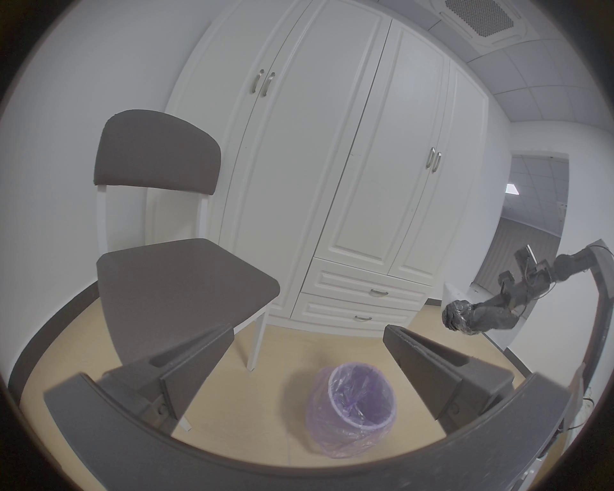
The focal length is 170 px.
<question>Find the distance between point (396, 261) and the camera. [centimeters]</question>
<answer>76.7</answer>
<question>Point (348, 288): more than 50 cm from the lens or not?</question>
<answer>yes</answer>
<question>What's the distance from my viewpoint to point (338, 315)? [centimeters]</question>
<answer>84.5</answer>
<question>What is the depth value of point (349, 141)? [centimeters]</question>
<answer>56.1</answer>
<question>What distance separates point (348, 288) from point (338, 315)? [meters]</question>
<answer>0.177</answer>
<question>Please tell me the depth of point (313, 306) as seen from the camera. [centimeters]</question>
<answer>80.6</answer>
